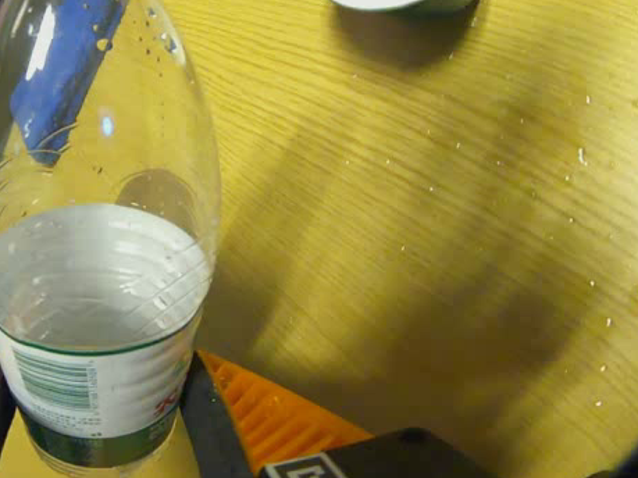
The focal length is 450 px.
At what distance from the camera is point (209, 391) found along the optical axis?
12.0 centimetres

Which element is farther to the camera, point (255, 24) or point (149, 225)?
point (255, 24)

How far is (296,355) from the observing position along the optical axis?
0.193 m

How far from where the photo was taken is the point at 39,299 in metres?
0.073

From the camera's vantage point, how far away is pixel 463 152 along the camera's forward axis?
0.524ft

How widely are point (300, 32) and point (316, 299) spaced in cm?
14.6

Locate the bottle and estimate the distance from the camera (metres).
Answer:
(86, 178), 0.066 metres

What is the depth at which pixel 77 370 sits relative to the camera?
84 millimetres

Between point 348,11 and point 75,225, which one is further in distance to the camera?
point 348,11

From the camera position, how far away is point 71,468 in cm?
11.9

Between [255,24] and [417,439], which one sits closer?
[417,439]

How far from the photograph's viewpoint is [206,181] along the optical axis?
0.086 meters

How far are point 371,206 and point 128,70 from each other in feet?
0.422

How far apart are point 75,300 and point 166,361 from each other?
3.2cm

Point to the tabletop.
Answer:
(459, 178)

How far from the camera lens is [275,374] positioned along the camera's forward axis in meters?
0.196

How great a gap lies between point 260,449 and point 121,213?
0.068 m

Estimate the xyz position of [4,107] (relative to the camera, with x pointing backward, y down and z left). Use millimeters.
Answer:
(-57, -24, 50)

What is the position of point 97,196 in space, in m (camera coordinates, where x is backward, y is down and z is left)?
(-0.069, -0.008, 0.037)
